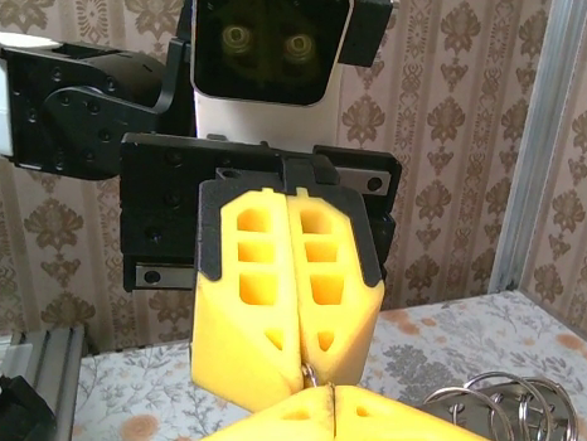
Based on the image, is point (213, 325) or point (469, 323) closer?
point (213, 325)

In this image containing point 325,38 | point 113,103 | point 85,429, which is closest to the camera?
point 325,38

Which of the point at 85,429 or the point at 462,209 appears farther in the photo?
the point at 462,209

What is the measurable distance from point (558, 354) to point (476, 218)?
0.269 metres

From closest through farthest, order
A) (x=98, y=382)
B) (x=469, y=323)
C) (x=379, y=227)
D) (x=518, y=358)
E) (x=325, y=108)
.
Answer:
(x=325, y=108) → (x=379, y=227) → (x=98, y=382) → (x=518, y=358) → (x=469, y=323)

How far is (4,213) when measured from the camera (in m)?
0.628

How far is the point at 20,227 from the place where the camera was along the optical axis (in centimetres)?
64.1

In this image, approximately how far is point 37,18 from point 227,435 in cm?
61.6

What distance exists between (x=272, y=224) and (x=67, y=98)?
139 millimetres

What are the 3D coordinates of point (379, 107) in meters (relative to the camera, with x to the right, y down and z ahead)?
(0.128, -0.166, 0.720)

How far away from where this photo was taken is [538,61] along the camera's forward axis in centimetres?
76.5

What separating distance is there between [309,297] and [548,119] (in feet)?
2.627

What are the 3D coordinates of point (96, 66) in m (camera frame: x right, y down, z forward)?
(-0.092, -0.072, 0.236)

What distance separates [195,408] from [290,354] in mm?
507

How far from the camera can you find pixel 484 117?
0.778 m

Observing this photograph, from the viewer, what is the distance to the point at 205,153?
0.537 feet

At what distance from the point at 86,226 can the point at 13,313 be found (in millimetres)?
157

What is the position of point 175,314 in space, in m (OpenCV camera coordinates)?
(-0.177, 0.142, 0.754)

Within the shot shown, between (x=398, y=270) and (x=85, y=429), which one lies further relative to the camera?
(x=398, y=270)

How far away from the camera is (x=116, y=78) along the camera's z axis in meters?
0.236

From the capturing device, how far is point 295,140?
18.2 cm

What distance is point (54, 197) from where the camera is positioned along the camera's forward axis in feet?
2.094

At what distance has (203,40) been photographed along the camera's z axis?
0.471 ft
